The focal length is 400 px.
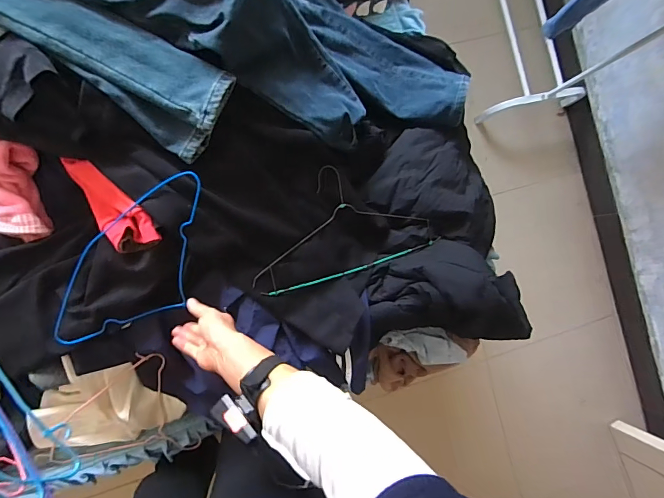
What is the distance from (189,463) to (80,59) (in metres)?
0.80

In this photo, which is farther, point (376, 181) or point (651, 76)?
point (651, 76)

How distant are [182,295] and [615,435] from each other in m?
1.80

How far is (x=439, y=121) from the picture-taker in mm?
805

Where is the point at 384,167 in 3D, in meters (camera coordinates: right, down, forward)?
(0.101, -0.160, 0.800)

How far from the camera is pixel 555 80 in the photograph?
4.552 feet

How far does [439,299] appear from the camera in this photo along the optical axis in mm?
735

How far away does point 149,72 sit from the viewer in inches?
23.40

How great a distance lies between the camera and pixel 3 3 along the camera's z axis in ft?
1.76

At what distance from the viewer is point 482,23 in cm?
147.8

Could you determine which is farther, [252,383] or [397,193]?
[397,193]

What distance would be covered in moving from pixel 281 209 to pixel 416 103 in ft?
1.16

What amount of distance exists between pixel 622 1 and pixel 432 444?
1635 mm

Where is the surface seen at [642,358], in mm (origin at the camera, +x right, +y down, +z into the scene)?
(1180, 417, 1575)

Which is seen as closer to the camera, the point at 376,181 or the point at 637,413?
the point at 376,181

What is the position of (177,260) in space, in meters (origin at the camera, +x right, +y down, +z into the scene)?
(-0.257, 0.019, 0.664)

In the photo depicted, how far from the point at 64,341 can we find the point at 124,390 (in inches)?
6.29

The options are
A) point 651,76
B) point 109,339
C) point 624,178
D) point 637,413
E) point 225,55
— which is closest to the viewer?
point 225,55

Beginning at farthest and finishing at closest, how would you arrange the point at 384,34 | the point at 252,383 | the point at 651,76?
the point at 651,76, the point at 384,34, the point at 252,383

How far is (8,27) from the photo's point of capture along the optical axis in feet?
1.79

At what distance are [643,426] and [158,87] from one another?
202.7cm

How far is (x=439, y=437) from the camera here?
1599mm

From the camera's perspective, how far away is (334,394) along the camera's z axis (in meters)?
0.47
